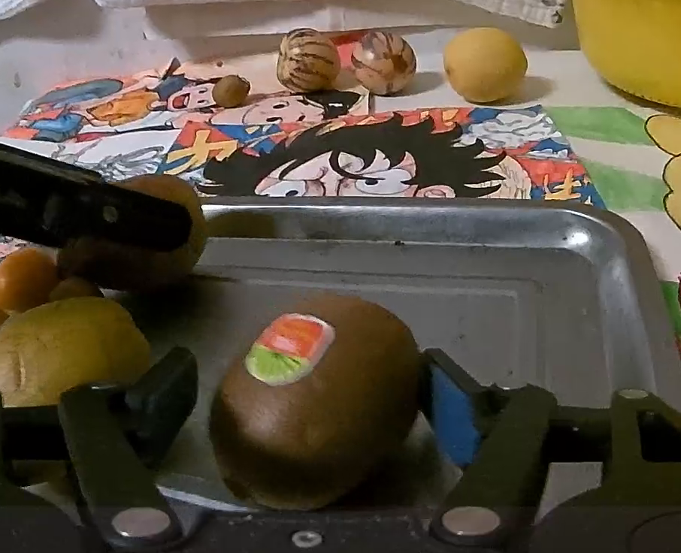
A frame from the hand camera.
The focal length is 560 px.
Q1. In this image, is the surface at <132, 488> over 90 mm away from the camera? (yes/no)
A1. No.

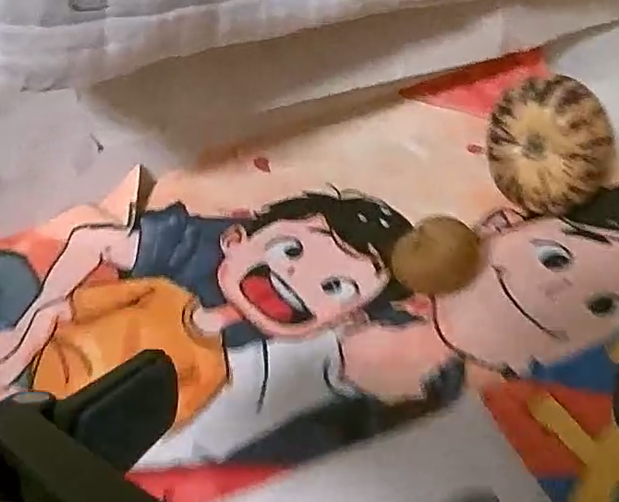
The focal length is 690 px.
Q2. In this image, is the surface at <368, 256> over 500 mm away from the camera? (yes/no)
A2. No.

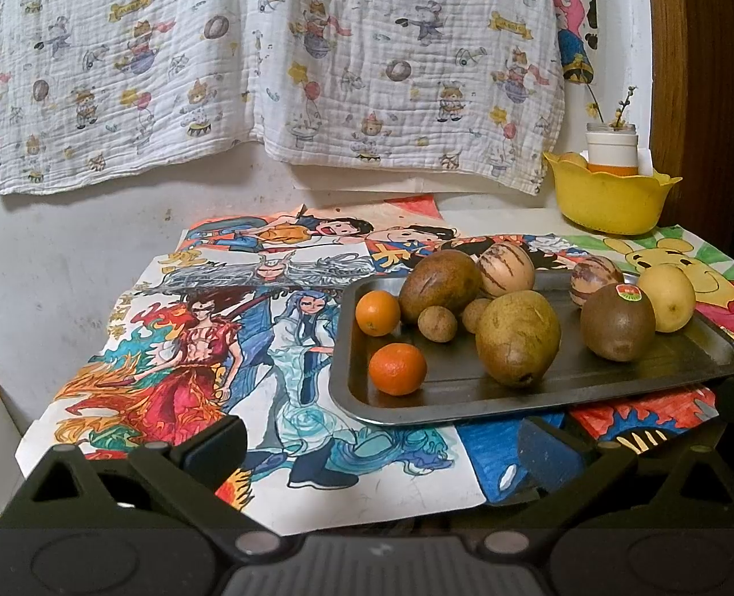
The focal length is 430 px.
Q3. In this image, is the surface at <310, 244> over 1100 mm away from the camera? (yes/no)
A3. No.

